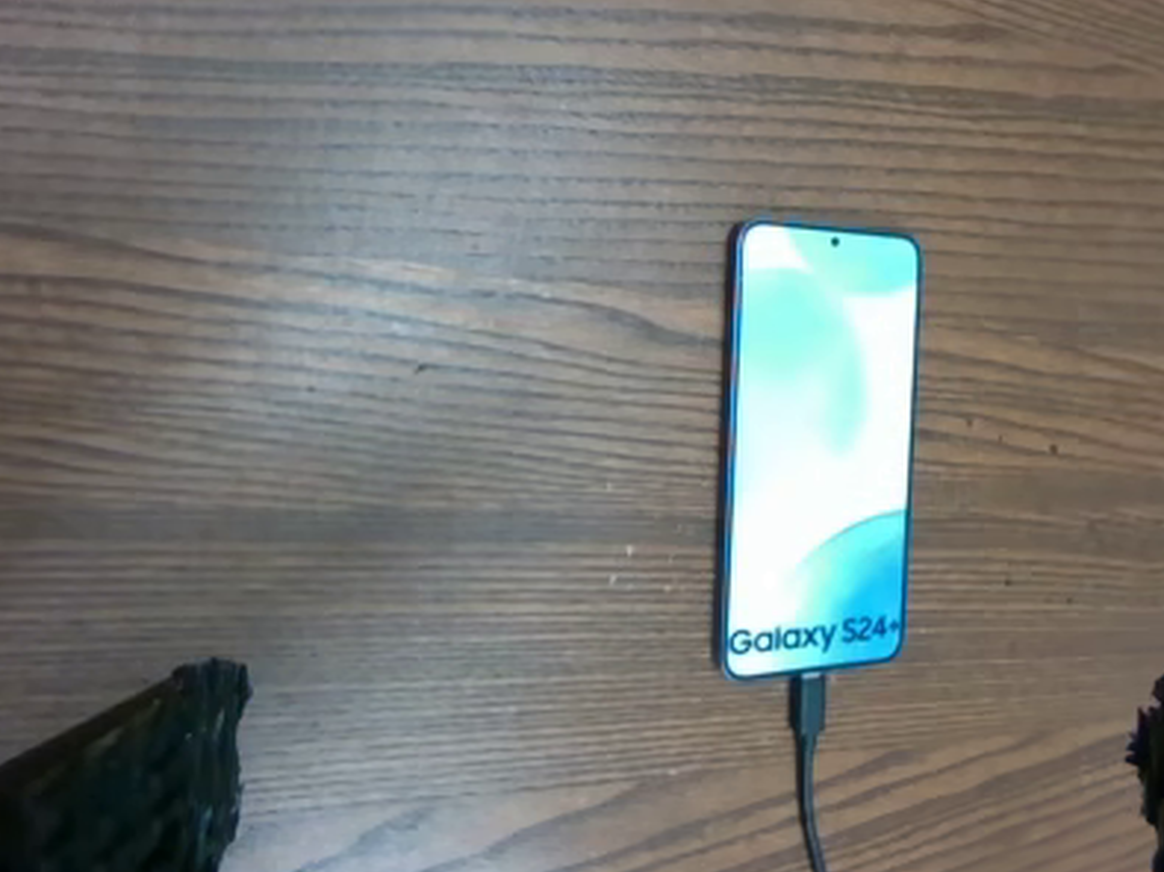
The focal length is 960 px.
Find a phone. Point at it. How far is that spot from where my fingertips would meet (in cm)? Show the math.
Where the fingertips would meet: at (693, 726), depth ≈ 9.5 cm
Phone: at (829, 281), depth ≈ 33.6 cm
Ahead = object depth - fingertip depth = 33.6 - 9.5 = 24.1 cm
Right of the fingertips ≈ 4.5 cm
Down from the fingertips ≈ -7.1 cm
Distance = √(ahead² + right² + down²) = √(24.1² + 4.5² + (-7.1)²) = 25.5 cm
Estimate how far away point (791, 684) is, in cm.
34.8
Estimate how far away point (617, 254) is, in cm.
31.1
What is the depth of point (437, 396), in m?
0.289
